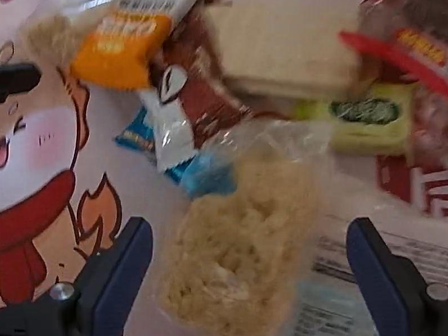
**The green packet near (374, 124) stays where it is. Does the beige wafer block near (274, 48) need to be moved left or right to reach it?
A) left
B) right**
B) right

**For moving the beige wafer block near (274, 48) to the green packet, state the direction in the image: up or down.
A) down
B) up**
A) down

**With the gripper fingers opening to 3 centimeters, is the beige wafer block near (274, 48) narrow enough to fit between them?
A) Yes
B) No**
B) No

